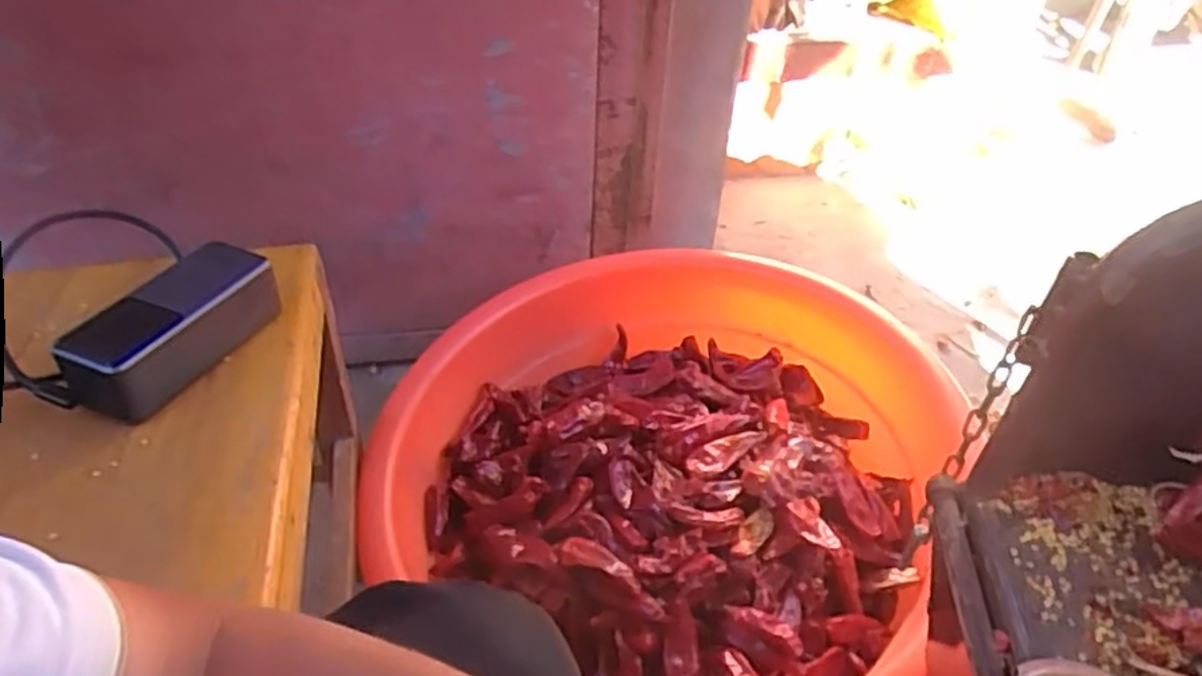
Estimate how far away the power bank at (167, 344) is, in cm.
51.9
